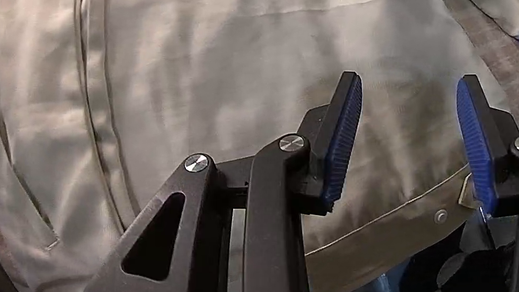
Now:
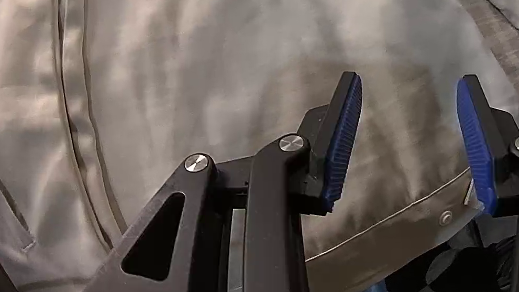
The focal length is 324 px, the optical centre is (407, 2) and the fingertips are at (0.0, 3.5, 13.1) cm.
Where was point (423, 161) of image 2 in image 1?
[416, 162]
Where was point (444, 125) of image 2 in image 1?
[435, 129]
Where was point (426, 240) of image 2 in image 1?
[422, 238]
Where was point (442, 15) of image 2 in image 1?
[433, 28]
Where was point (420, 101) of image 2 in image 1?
[411, 108]
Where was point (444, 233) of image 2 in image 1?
[441, 231]
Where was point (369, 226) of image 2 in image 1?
[367, 222]
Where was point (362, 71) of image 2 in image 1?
[361, 74]
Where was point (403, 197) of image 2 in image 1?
[398, 196]
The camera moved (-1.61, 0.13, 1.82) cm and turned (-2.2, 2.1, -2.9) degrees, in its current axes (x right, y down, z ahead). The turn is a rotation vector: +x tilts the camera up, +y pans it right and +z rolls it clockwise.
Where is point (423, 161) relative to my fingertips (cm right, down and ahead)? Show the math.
In image 1: (416, 162)
Lens distortion: large, but it has little effect on this depth
Without the rotation = (416, 162) rotated by (2.2, -2.1, 2.9) degrees = (396, 147)
Parallax in x = 396 - 423 = -27 px
Pixels from centre = 396 - 407 = -11 px
Depth = (focal length * move right - pixels from centre * move ahead) / parallax = (324 * (-1.61) - (-11) * 1.82) / (-27) = (-521.64 - (-20.02)) / (-27) = -501.62 / (-27) = 18.6 cm
Right of the camera ~ 1.1 cm
Down from the camera ~ 10.0 cm
From the fingertips = (right, down, depth) - fingertips = (1.1, 10.0, 18.6) - (0.0, 3.5, 13.1) = (1.1, 6.5, 5.5) cm
Between the fingers? no
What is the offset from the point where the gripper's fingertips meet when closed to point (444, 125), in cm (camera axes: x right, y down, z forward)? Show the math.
In image 1: (435, 129)
Lens distortion: small
Without the rotation = (435, 129) rotated by (2.2, -2.1, 2.9) degrees = (417, 116)
Parallax in x = 417 - 444 = -27 px
Pixels from centre = 417 - 407 = 10 px
Depth = (focal length * move right - pixels from centre * move ahead) / parallax = (324 * (-1.61) - 10 * 1.82) / (-27) = (-521.64 - 18.2) / (-27) = -539.84 / (-27) = 20.0 cm
Right of the camera ~ 2.4 cm
Down from the camera ~ 8.1 cm
From the fingertips = (right, down, depth) - fingertips = (2.4, 8.1, 20.0) - (0.0, 3.5, 13.1) = (2.4, 4.6, 6.9) cm
Between the fingers? no
